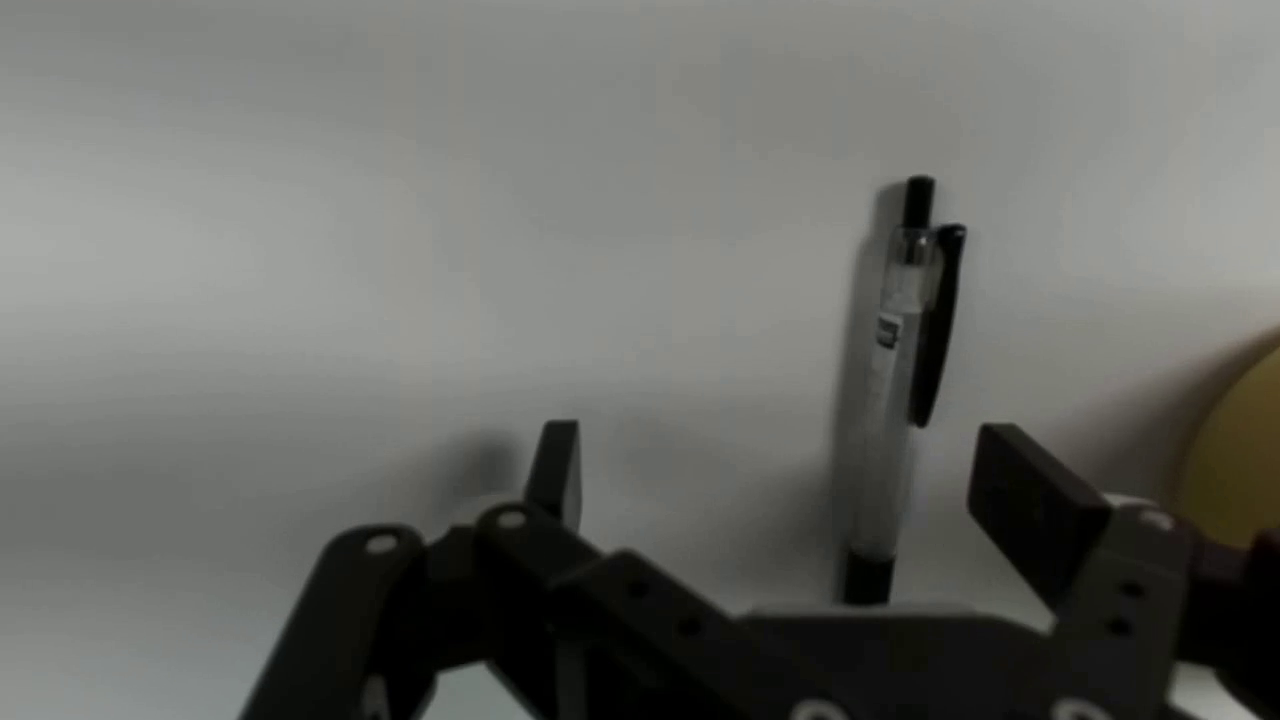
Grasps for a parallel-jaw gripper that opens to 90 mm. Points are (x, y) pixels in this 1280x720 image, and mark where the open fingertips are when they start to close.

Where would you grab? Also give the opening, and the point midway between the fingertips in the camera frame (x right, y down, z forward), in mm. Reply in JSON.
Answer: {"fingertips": [[812, 400], [972, 411]], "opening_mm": 37, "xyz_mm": [58, 10, 170]}

